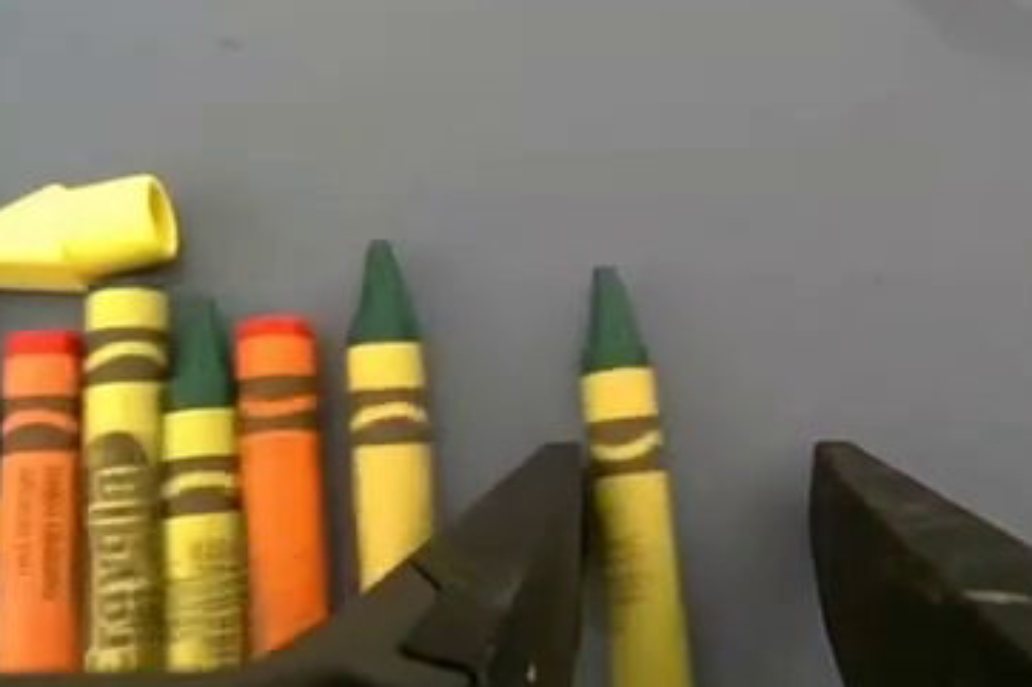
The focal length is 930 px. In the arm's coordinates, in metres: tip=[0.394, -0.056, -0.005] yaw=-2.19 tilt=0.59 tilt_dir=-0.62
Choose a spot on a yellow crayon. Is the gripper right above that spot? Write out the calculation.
Yellow crayon: at (654, 682)
Going straight down, the gripper lands at: (697, 499)
Error right in the picture ≈ -0.006 m
Error up in the picture ≈ -0.021 m
Picture right, in the arm's axes = (cos(yaw), sin(yaw)) = (cos(-2.19), sin(-2.19)) = (-0.580, -0.814)
Picture up, in the arm's axes = (-sin(yaw), cos(yaw)) = (0.814, -0.580)
Move = error right * picture right + error up * picture up = -0.006 * (-0.580, -0.814) + (-0.021) * (0.814, -0.580) = (-0.014, 0.017) m
Goal = tip + move = (0.394, -0.056) + (-0.014, 0.017) = (0.380, -0.039) m
Length of the move = sqrt((-0.014)^2 + 0.017^2) = 0.022 m
Lined up (within 0.02 m)? 0.022 >= 0.02, so no
